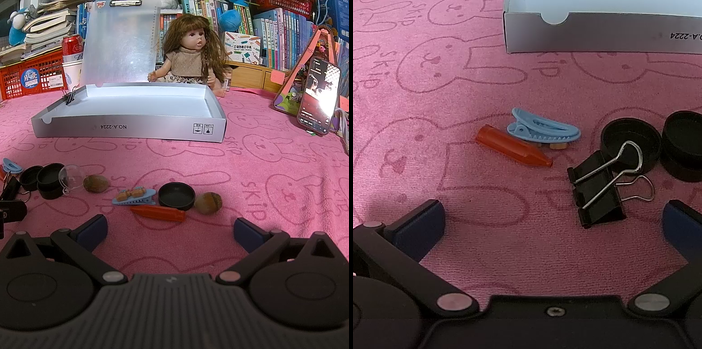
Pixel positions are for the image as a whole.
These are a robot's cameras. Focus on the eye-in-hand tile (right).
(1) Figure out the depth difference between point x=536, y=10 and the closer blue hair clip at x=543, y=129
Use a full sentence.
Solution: The difference in camera distance, point x=536, y=10 minus the blue hair clip at x=543, y=129, is 0.111 m.
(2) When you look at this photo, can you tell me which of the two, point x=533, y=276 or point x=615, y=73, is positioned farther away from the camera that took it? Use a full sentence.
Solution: Of point x=533, y=276 and point x=615, y=73, the more distant from the viewpoint is point x=615, y=73.
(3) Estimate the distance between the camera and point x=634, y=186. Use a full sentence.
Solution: Point x=634, y=186 lies at roughly 0.165 m from the camera.
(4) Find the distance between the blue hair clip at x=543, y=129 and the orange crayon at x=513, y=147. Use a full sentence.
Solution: Measured in 3D, the distance from the blue hair clip at x=543, y=129 to the orange crayon at x=513, y=147 is 0.019 m.
